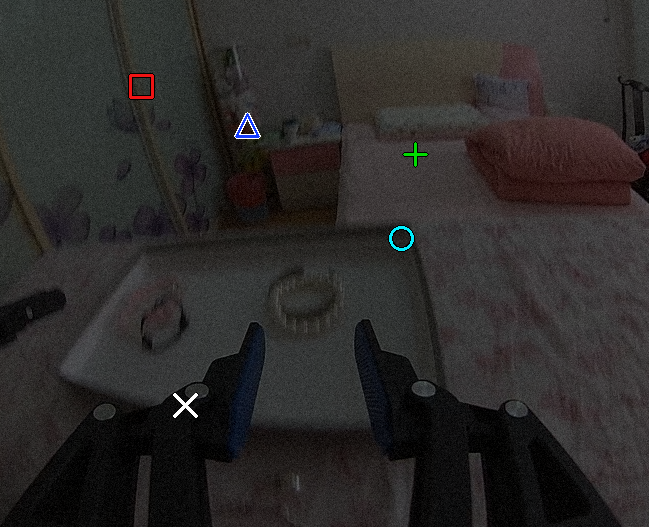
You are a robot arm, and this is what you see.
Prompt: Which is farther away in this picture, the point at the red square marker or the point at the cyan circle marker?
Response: the point at the red square marker

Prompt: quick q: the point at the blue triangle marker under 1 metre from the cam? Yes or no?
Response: no

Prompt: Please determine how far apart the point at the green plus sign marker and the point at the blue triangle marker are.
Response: approx. 1.15 metres

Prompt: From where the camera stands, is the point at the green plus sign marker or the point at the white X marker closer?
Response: the point at the white X marker

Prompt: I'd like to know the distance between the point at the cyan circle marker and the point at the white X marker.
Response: approx. 0.28 metres

